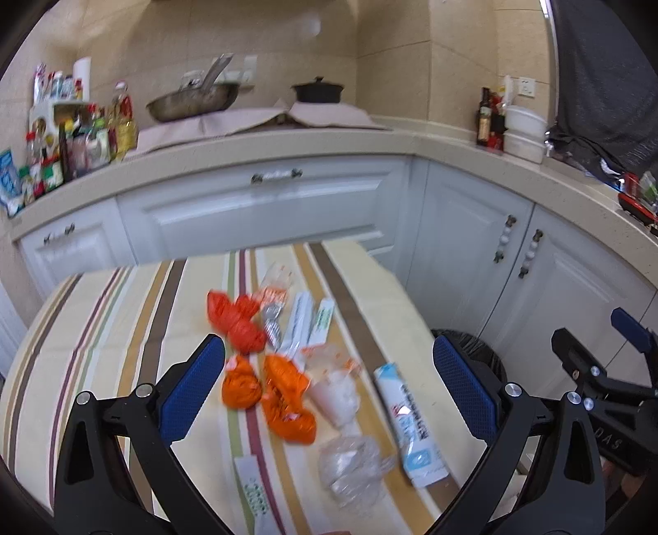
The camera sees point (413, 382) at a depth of 26.0 centimeters.
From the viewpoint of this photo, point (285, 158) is 55.3 centimeters away.
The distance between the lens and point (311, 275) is 43.6 centimeters.
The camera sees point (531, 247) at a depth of 40.4 centimeters.
